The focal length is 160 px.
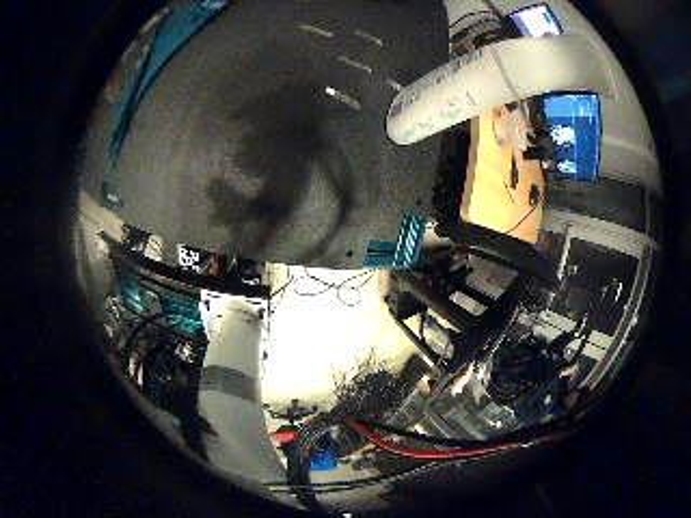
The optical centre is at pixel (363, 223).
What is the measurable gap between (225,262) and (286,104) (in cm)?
67.5

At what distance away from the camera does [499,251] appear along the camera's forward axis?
56.4cm

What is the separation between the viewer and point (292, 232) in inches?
7.11

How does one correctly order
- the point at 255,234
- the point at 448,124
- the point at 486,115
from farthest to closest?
the point at 486,115 → the point at 255,234 → the point at 448,124

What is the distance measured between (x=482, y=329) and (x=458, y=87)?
79.3cm

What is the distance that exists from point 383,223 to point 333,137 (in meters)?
0.13

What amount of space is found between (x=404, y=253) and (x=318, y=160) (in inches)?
7.80

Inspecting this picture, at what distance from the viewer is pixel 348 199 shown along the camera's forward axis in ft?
0.67

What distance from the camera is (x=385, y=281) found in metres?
1.40

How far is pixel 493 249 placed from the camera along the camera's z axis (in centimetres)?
59.2

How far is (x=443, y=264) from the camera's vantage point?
1.35 meters

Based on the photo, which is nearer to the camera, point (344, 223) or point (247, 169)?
point (247, 169)

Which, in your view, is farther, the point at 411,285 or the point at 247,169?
the point at 411,285

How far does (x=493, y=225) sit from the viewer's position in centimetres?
40.8

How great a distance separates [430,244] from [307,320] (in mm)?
1290

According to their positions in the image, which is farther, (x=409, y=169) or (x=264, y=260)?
(x=409, y=169)

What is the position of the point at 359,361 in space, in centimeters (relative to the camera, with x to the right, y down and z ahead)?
(-9.5, 165.5, 148.1)

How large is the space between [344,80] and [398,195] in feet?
0.58

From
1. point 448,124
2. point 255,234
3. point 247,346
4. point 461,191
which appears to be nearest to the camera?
point 448,124

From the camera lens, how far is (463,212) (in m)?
0.35

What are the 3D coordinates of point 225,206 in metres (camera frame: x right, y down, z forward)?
(-0.159, -0.014, 0.144)

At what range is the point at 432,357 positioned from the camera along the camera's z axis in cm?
74.5

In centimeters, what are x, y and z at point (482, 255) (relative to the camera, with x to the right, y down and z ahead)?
(93.4, 30.5, 112.9)
